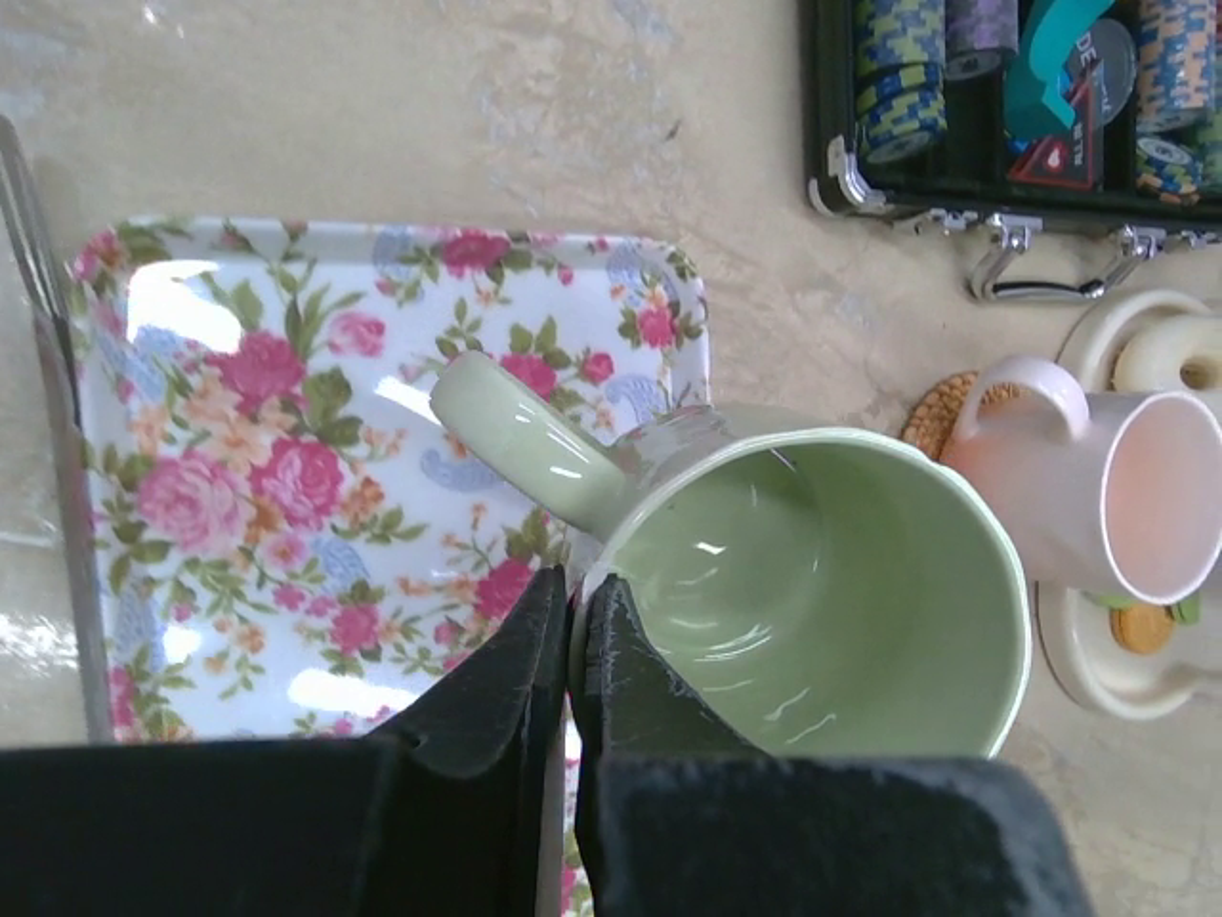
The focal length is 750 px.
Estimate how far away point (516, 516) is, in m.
0.284
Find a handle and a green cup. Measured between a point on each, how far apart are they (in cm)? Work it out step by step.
Handle: pixel (503, 421), depth: about 13.3 cm
Green cup: pixel (825, 581), depth: about 19.6 cm
Offset in the image plane: about 8.4 cm
Depth offset = 19.6 - 13.3 = 6.3 cm
Straight-line distance = sqrt(offset in the image plane^2 + depth offset^2) = sqrt(8.4^2 + 6.3^2) = 10.5 cm
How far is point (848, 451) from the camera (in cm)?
16.7
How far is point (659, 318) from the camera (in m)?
0.305
